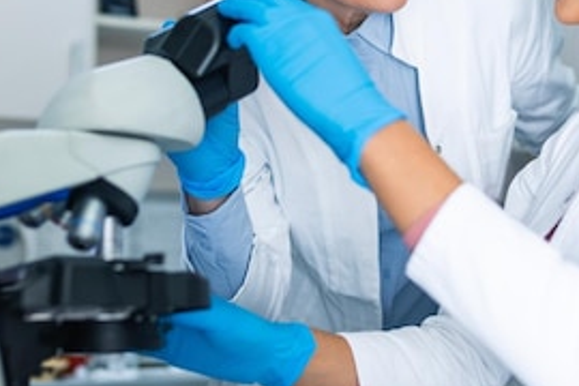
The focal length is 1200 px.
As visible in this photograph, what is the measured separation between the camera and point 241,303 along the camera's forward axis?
5.58 feet

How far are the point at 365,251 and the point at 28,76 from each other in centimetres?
169

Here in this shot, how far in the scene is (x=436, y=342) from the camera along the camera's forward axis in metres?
1.47

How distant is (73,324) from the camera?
3.40 feet

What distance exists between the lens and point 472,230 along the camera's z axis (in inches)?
41.2

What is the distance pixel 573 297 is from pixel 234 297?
29.8 inches

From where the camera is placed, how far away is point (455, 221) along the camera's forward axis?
3.46 feet

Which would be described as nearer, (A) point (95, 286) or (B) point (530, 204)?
(A) point (95, 286)

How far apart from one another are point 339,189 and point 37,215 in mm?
741

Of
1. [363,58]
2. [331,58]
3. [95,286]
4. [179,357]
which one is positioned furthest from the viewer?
[363,58]

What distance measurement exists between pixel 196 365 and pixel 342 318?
0.50m

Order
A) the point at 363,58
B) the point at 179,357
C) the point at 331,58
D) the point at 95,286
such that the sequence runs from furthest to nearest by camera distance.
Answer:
the point at 363,58
the point at 179,357
the point at 331,58
the point at 95,286

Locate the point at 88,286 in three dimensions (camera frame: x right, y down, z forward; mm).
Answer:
(-154, 71, 934)

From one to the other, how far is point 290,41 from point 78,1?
7.30ft

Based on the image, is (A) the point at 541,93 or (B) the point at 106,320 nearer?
(B) the point at 106,320

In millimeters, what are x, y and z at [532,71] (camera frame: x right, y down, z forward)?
(393, -195, 1914)

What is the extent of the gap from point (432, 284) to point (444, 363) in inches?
15.8

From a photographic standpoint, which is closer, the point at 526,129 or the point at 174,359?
the point at 174,359

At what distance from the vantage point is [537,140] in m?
2.09

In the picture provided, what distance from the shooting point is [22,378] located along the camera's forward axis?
1.04m

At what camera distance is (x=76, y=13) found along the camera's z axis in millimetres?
3312

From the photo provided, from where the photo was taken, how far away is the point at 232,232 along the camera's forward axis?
5.42 ft

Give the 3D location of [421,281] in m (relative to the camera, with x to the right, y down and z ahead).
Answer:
(0.12, 0.08, 1.08)
